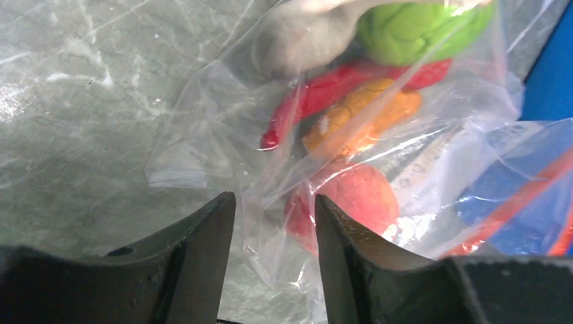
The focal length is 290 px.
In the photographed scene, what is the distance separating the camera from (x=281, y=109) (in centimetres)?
18.2

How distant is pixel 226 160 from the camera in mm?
184

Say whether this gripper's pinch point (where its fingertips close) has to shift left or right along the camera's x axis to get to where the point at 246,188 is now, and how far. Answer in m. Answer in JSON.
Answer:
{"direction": "left", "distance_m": 0.021}

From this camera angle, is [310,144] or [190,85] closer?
[190,85]

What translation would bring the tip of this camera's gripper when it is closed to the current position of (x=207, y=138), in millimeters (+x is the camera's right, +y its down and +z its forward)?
(-40, -33, 23)

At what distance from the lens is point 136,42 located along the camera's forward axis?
13.5cm

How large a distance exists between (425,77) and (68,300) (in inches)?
7.78

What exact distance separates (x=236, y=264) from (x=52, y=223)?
0.405ft

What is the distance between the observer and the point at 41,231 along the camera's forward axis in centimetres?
15.0

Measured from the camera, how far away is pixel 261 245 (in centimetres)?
22.8

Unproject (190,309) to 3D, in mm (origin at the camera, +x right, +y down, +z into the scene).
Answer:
(-27, 41, 82)

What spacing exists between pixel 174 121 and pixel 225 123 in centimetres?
2.9

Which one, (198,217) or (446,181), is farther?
(446,181)

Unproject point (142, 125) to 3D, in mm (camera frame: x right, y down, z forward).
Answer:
(-75, -20, 152)

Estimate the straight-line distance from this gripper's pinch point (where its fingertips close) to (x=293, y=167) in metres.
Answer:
0.053

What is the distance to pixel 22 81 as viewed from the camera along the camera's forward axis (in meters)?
0.121

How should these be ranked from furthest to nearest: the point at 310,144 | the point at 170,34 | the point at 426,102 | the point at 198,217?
1. the point at 426,102
2. the point at 310,144
3. the point at 170,34
4. the point at 198,217

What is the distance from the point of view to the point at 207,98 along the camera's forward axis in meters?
0.162

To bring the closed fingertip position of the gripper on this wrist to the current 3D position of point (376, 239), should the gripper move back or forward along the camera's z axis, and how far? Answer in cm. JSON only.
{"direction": "back", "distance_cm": 6.2}

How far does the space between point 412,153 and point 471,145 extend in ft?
0.172

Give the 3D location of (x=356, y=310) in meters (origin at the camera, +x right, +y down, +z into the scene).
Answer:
(0.016, 0.033, 0.064)

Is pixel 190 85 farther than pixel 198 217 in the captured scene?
Yes

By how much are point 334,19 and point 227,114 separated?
7.7cm

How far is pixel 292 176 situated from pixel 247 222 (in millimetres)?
49

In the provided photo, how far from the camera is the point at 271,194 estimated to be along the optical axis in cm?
20.5

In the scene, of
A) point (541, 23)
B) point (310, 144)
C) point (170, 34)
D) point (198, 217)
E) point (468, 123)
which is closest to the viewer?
point (198, 217)

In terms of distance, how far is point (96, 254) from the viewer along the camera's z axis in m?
0.169
